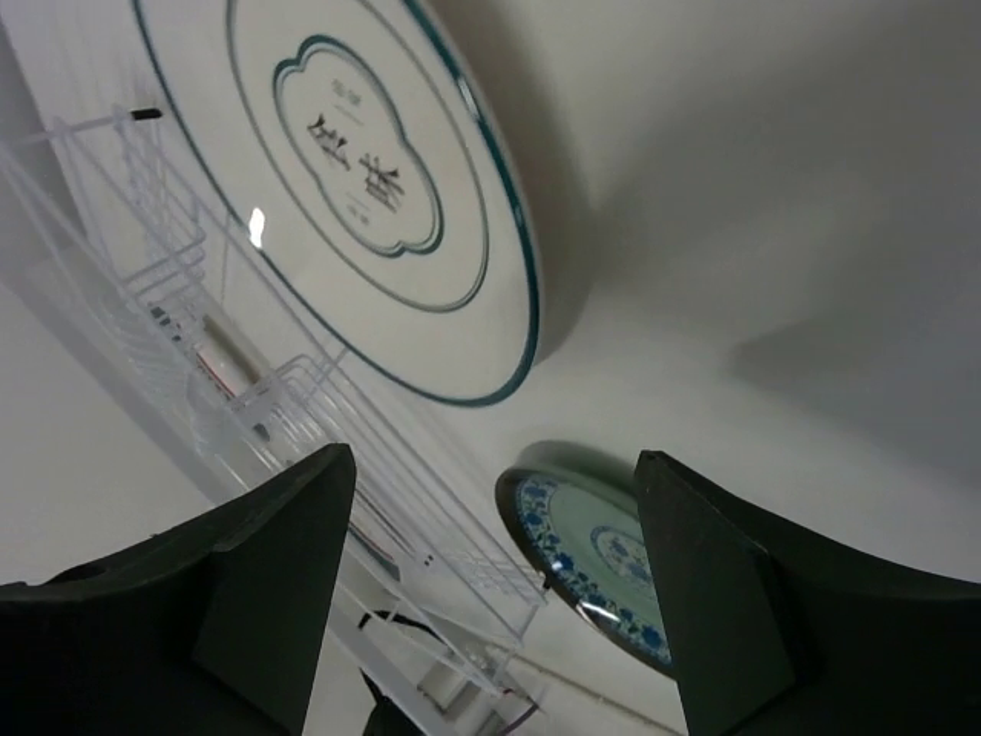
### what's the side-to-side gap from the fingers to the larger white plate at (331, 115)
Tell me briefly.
For the larger white plate at (331, 115): 6.1 cm left.

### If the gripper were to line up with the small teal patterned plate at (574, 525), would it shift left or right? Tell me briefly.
Right, that's it.

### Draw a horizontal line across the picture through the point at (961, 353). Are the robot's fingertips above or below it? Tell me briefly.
The robot's fingertips appear below the point at (961, 353) in the picture.

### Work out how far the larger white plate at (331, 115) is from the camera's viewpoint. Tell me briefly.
Close to 22.9 cm.

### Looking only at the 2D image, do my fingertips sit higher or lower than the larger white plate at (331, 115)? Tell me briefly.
The fingertips are lower in the 2D image.

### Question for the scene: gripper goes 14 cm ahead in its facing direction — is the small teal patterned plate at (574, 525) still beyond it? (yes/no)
no

